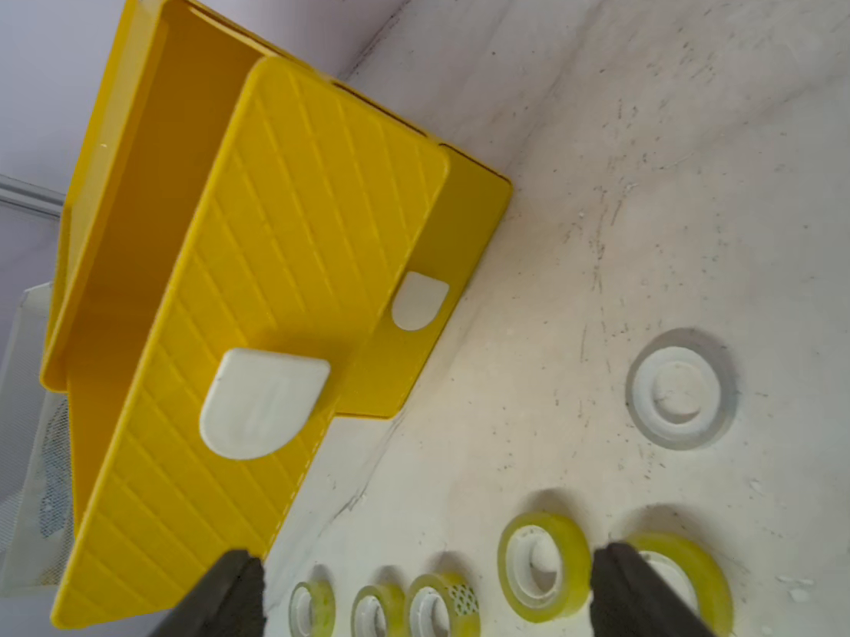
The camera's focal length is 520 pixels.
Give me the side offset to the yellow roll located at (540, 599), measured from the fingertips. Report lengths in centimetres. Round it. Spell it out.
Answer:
right six centimetres
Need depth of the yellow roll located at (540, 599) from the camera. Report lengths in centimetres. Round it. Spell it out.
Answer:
twenty-six centimetres
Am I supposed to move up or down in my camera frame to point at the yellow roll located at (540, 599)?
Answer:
down
